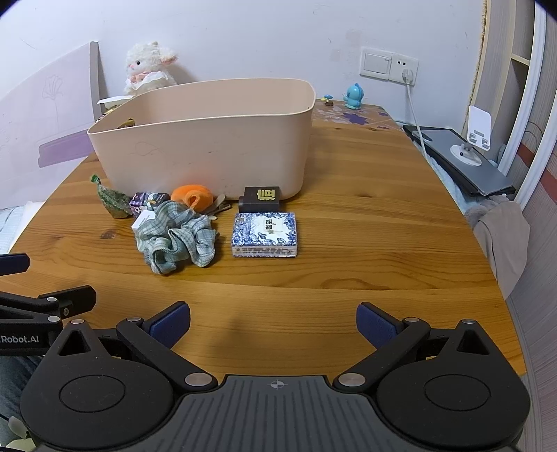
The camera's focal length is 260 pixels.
1. By how much does the camera's distance to the spot at x=329, y=220 exceed its distance to the blue-white box @ x=265, y=235?
1) 0.8 centimeters
2) 1.4 centimeters
3) 4.5 centimeters
4) 2.5 centimeters
3) 4.5 centimeters
2. By how much does the camera's distance to the spot at x=177, y=201 exceed its distance to the spot at x=170, y=332?
1) 10.7 centimeters
2) 17.0 centimeters
2) 17.0 centimeters
3. By how much does the camera's distance to the spot at x=255, y=265 exceed its distance to the spot at x=443, y=400?
1) 5.7 centimeters
2) 10.9 centimeters
3) 20.9 centimeters
3) 20.9 centimeters
4. What's the camera's distance to the spot at x=322, y=169?
1) 37.1 centimeters
2) 12.6 centimeters
3) 21.6 centimeters
4) 63.9 centimeters
1) 37.1 centimeters
